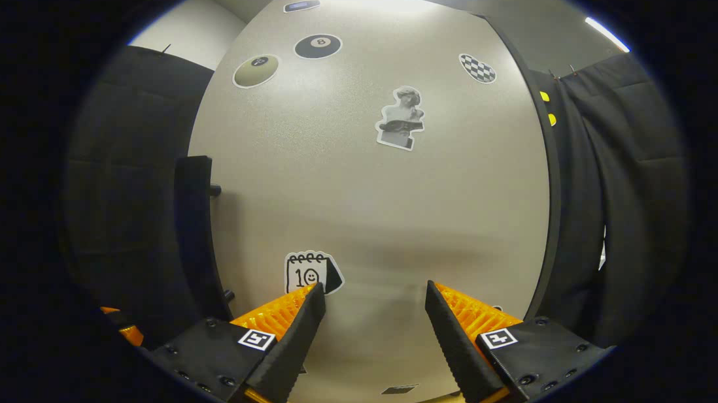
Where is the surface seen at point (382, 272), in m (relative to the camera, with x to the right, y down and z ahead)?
(0.018, 0.061, 0.150)

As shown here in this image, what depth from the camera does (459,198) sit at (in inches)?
6.10

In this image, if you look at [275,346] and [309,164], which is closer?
[275,346]

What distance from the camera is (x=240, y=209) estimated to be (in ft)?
0.464

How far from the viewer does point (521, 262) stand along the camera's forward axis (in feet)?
0.515

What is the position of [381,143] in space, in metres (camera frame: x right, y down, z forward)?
(0.017, -0.051, 0.154)

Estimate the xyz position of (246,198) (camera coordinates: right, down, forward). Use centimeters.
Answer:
(-8.5, -0.2, 14.2)

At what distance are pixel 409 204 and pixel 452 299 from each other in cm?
8.4

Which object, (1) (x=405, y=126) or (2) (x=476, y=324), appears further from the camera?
(1) (x=405, y=126)

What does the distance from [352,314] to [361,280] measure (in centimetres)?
3.6

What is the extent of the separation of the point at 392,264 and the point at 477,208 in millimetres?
89

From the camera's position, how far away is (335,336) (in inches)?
5.65

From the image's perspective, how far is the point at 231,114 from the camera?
144 mm

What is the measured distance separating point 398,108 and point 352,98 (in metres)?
0.040

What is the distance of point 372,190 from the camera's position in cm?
15.2

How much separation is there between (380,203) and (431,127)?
8.6 centimetres

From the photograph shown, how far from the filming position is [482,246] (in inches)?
6.05

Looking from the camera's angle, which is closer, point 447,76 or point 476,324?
point 476,324

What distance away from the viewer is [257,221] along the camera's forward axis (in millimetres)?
142

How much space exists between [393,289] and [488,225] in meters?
0.101

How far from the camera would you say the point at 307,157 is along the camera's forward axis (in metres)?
0.150
